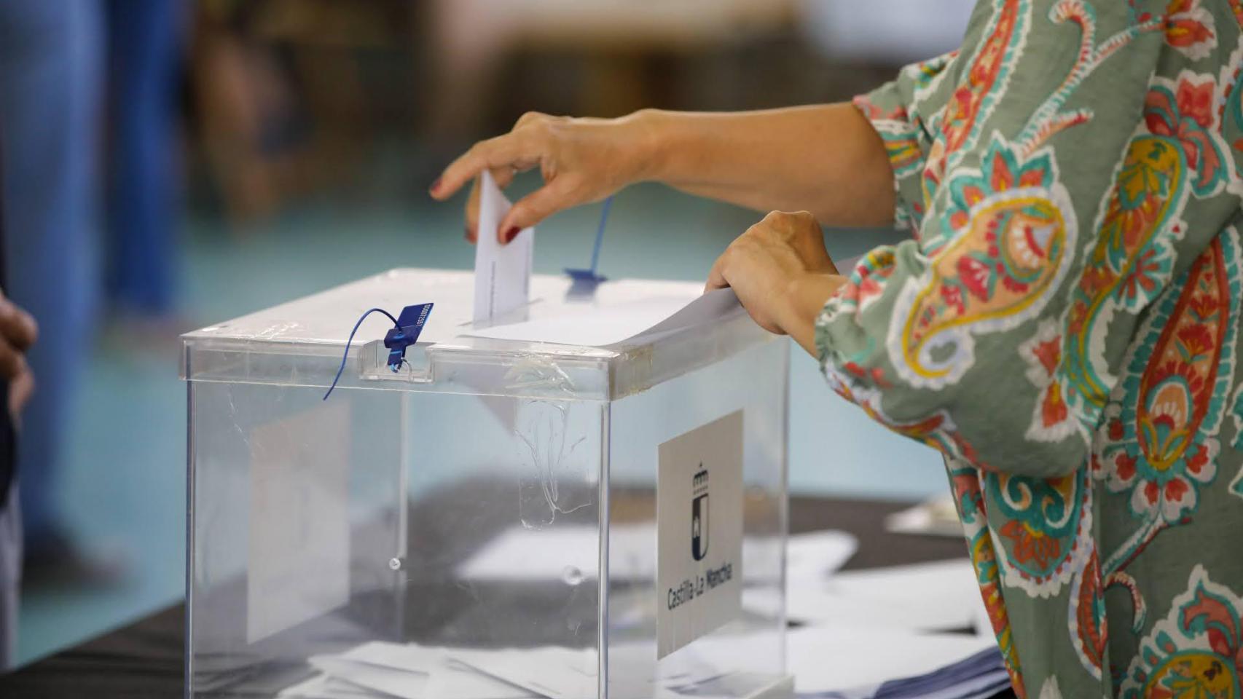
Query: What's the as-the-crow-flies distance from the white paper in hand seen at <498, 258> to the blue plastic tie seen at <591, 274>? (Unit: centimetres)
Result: ~12 centimeters
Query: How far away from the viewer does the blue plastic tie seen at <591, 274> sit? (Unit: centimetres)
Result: ~176 centimeters
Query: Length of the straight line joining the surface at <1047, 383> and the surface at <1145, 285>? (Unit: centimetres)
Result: ~10 centimeters
